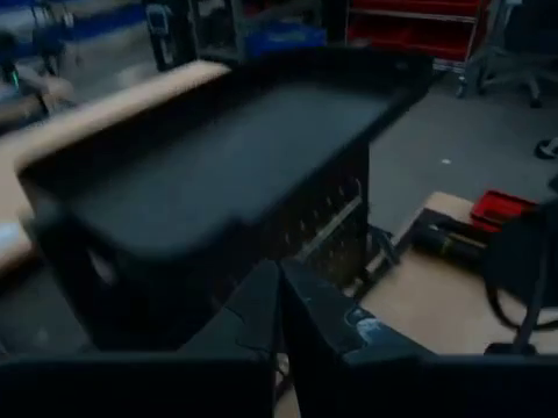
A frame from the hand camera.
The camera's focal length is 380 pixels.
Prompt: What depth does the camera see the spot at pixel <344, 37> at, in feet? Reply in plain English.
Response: The spot at pixel <344, 37> appears at a camera distance of 12.1 ft.

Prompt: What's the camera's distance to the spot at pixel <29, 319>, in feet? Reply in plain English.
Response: The spot at pixel <29, 319> lies at roughly 5.4 ft from the camera.

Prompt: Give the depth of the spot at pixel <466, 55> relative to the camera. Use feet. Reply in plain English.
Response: Relative to the camera, the spot at pixel <466, 55> sits at a depth of 10.6 ft.

